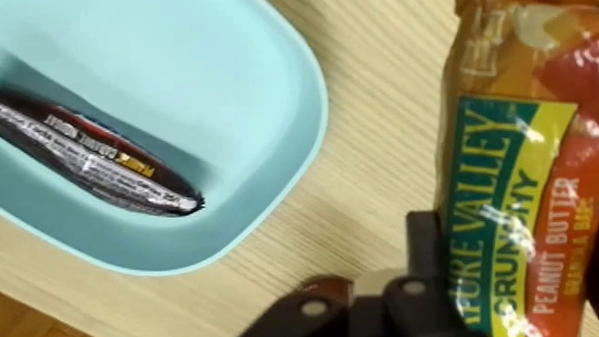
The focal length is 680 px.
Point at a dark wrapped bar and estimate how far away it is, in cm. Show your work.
Pixel: (84, 155)
Edge pixels: (68, 179), (100, 125)
Apparent size = sqrt((100 - 68)**2 + (179 - 125)**2) = 63 px
Real size ~ 3.3 cm
Distance = focal length * real size / apparent size = 680 * 3.3 / 63 = 35.6 cm
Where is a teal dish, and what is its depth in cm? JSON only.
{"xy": [140, 29], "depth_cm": 35.6}
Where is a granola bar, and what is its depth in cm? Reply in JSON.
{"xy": [530, 133], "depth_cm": 13.7}
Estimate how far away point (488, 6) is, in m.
0.133
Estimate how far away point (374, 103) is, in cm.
39.1
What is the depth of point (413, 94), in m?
0.390
